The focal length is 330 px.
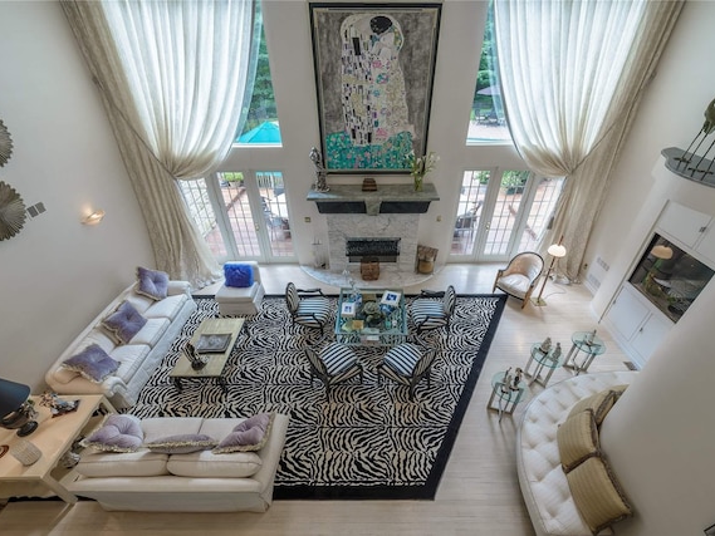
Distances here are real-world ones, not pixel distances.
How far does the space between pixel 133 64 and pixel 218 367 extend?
15.7 ft

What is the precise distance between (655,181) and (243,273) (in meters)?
6.83

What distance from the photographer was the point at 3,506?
3.86 m

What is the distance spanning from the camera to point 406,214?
649cm

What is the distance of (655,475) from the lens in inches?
105

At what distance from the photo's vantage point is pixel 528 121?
5.60 metres

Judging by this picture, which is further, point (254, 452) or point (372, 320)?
point (372, 320)

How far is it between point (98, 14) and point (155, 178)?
2347 mm

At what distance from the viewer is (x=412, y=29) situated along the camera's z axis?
16.2 ft

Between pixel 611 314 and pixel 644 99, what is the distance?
11.8ft

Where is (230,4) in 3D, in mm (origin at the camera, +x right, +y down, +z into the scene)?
(-1843, -3868, 4940)

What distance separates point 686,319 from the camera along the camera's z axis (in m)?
2.56

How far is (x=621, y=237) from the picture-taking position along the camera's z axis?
5.78 meters

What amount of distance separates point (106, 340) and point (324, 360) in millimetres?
3230

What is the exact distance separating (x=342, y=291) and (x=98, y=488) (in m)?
3.92

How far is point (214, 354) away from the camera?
5.06 metres

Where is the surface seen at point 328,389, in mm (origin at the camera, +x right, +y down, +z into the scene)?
(-393, 1715, 4703)

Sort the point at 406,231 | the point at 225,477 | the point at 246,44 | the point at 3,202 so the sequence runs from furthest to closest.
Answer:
1. the point at 406,231
2. the point at 246,44
3. the point at 3,202
4. the point at 225,477

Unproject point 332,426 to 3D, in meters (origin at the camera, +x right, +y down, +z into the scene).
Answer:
(-0.32, 2.11, 4.45)

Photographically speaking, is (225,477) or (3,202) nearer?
(225,477)

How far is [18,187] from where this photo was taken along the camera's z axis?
427 centimetres

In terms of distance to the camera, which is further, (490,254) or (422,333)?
(490,254)

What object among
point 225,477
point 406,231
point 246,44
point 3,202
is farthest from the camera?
point 406,231
